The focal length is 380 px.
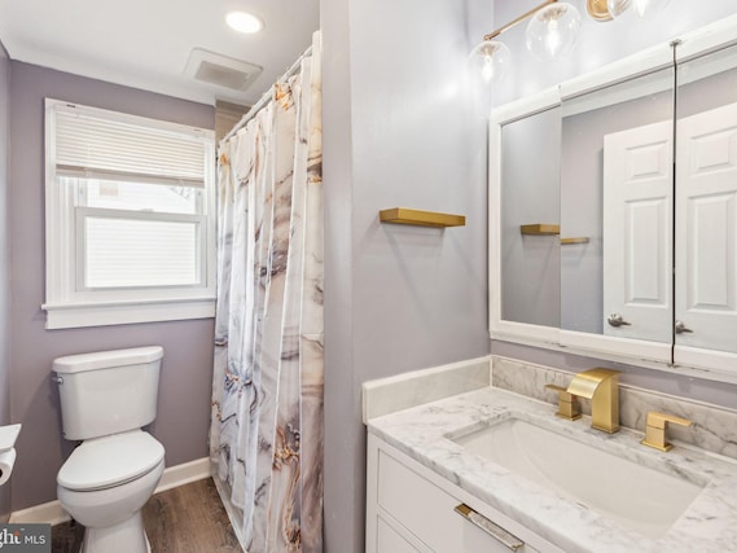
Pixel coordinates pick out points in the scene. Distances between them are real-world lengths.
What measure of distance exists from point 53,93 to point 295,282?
1835mm

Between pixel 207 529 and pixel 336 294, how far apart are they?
1.62m

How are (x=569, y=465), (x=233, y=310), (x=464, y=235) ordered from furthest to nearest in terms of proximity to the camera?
(x=233, y=310), (x=464, y=235), (x=569, y=465)

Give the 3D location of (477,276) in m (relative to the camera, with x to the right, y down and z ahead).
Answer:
(0.40, 0.00, 1.37)

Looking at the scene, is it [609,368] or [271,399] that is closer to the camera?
[609,368]

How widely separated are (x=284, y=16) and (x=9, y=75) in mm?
1437

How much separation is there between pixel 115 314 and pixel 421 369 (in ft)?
6.02

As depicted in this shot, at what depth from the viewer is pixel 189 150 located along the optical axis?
2.38 m

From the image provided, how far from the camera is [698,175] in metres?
0.92

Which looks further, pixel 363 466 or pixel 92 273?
pixel 92 273

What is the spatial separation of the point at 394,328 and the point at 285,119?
0.94 meters

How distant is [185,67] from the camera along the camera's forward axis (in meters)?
2.07

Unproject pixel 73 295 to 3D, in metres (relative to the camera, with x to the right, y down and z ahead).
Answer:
(-1.59, 0.11, 2.07)

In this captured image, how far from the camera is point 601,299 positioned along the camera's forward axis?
1.11 meters

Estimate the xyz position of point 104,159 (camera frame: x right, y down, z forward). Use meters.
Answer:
(-1.49, -0.66, 2.15)

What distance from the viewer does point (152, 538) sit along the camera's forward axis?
6.11ft

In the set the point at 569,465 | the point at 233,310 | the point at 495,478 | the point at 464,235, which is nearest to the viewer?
the point at 495,478

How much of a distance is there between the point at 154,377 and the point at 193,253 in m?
0.79

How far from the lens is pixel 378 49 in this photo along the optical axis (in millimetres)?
1116

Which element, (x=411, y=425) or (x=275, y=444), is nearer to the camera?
(x=411, y=425)

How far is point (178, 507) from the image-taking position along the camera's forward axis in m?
2.11

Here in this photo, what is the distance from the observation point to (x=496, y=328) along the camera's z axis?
1381mm

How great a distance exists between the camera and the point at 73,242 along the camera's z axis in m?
2.08
